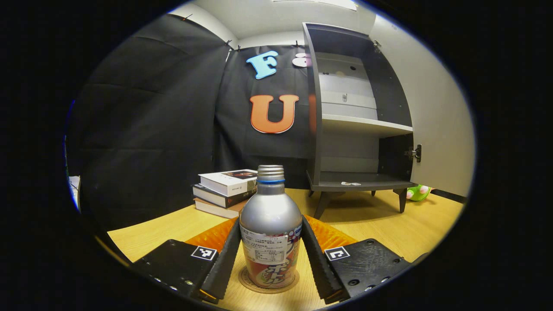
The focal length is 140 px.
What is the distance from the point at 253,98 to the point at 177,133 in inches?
20.36

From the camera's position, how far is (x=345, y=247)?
0.064 m

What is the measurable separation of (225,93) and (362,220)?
1034mm

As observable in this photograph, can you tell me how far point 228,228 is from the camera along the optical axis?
10.8 cm

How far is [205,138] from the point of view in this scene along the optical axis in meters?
0.748

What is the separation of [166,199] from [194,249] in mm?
748

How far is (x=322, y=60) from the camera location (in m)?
0.558

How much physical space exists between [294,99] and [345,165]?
51.9cm

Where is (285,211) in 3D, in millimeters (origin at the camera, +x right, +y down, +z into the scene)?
(8, 48, 98)

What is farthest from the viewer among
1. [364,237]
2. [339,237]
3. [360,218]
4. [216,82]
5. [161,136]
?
[216,82]

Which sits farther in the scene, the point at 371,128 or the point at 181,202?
the point at 181,202

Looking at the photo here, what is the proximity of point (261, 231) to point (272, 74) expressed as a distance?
101.7 centimetres

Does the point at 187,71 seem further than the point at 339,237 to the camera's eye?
Yes

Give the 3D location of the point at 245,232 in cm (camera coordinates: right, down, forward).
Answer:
(-2.4, 7.0, 9.5)

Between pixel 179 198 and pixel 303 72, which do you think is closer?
pixel 179 198

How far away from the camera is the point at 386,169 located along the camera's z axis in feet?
1.436

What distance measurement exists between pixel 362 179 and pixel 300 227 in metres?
0.381

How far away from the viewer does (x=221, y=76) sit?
0.798 m

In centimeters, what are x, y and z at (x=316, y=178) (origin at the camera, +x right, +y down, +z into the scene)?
(10.0, 6.0, 32.3)

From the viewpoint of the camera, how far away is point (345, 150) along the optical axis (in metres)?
0.543

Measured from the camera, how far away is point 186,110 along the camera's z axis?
625mm

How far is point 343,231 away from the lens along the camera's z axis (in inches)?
11.02

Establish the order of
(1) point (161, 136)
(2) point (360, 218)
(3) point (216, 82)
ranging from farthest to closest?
(3) point (216, 82) > (1) point (161, 136) > (2) point (360, 218)
